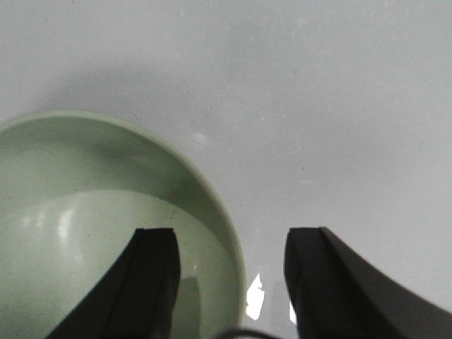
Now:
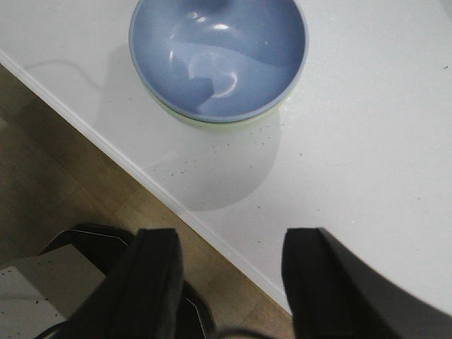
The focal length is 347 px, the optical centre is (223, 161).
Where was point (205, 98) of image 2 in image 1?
hidden
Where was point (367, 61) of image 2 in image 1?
[386, 144]
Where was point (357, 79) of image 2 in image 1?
[368, 187]
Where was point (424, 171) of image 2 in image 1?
out of view
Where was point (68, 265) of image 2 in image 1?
hidden
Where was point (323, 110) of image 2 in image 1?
hidden
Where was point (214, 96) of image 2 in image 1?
hidden
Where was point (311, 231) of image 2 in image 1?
on the gripper
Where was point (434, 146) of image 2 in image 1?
out of view
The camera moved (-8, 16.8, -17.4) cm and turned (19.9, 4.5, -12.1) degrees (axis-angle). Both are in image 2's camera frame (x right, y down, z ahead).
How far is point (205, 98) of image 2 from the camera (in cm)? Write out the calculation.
In image 1: hidden, so can't triangulate
Depth by eye ≈ 32.1 cm
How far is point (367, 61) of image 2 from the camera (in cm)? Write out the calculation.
In image 1: (386, 144)
Lens distortion: small
With the camera's turn undone = (386, 144) rotated by (-19.9, -4.5, 12.1) degrees = (350, 299)
Shift in y = 299 − 61 = 238 px
Pixels from centre = 299 − 161 = 138 px
Depth = (focal length × move down − pixels from centre × move ahead) ÷ shift = (347 × 16.8 − 138 × (-17.4)) ÷ 238 = (5829.6 − (-2401.2)) ÷ 238 = 8230.8 ÷ 238 = 34.6 cm
